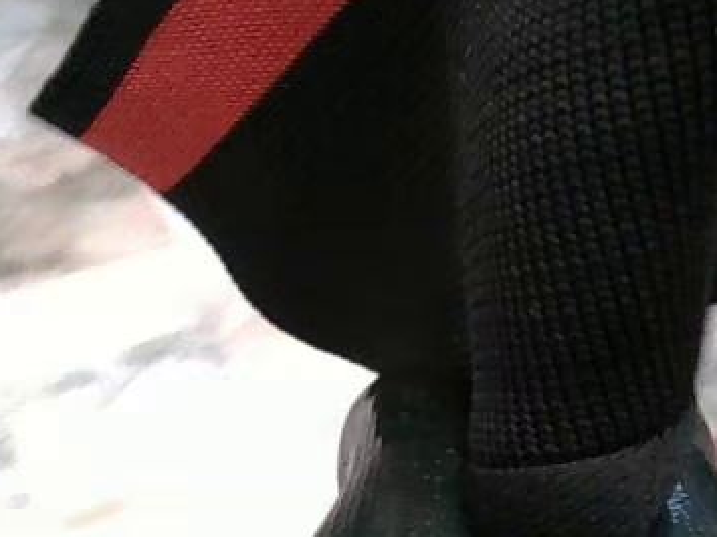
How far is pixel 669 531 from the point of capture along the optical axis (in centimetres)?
5.7

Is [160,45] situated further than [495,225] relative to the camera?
Yes

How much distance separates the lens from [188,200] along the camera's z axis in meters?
0.095

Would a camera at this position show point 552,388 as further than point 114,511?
No

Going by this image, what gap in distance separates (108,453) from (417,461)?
1.033 metres

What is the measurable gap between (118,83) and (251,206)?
0.018 metres

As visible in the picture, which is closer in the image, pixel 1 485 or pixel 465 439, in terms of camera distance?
pixel 465 439

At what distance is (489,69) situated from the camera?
6.3 centimetres

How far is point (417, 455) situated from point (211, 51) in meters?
0.044

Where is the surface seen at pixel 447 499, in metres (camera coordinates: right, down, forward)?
(0.007, 0.018, 0.063)

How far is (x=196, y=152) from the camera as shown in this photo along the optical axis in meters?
0.091

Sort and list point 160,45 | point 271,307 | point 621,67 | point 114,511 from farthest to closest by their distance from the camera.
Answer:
point 114,511 > point 271,307 > point 160,45 > point 621,67

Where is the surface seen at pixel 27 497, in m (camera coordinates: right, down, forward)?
(-0.395, 0.276, 1.005)

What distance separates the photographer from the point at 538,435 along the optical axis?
59 millimetres

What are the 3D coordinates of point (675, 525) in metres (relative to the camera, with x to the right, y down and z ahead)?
(0.024, 0.019, 0.058)

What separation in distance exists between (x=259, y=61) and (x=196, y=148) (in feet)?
0.044

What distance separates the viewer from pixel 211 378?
107.9cm

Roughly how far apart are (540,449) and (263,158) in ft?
0.150

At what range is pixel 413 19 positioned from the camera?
0.241 feet

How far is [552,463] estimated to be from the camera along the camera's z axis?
58 mm

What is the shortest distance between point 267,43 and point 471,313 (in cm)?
3.5

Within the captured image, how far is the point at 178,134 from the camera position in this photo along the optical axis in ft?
0.295

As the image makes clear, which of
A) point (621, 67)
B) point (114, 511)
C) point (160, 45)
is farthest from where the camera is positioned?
point (114, 511)
